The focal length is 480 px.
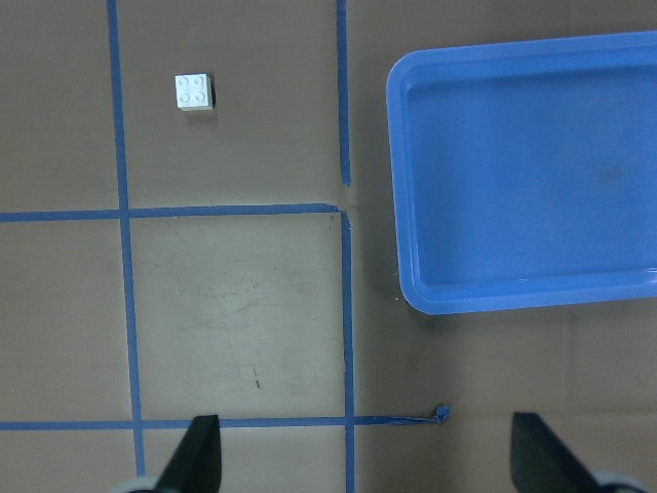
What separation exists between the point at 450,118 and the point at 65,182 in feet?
1.381

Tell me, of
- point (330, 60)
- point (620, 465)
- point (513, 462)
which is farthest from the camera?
point (620, 465)

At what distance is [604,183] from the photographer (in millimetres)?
507

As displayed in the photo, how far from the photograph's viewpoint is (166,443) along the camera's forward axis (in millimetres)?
541

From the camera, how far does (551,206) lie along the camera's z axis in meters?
0.510

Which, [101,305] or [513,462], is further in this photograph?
[101,305]

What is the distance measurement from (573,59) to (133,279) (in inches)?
20.41

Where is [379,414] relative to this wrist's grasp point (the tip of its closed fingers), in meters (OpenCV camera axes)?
(0.042, 0.129, 0.375)

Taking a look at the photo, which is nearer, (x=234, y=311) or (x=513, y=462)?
(x=513, y=462)

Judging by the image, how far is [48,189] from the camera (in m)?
0.519

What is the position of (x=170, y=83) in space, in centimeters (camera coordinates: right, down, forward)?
(-17.1, -17.6, 50.8)

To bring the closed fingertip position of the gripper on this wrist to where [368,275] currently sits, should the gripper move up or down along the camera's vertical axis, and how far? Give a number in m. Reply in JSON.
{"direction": "up", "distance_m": 0.028}

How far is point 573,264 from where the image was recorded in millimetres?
515

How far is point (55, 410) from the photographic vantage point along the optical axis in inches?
21.25

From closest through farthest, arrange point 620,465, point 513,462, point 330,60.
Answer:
point 513,462
point 330,60
point 620,465

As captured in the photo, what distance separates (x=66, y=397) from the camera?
1.766ft

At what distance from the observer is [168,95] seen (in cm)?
50.9

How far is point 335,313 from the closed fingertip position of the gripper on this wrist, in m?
0.366

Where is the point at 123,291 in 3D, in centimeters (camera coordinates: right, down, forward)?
(-23.0, 4.7, 52.7)

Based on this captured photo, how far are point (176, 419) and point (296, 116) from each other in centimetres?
36.3

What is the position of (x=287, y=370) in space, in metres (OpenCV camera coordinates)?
(-0.048, 0.136, 0.532)

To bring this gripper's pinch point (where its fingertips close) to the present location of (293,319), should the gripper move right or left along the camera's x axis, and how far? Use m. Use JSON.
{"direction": "left", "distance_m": 0.055}

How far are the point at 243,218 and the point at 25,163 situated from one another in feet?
0.804

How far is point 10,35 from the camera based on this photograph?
0.505 metres

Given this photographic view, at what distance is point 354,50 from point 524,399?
16.64 inches

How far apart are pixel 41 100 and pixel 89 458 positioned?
0.403 m

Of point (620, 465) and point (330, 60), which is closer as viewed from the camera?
point (330, 60)
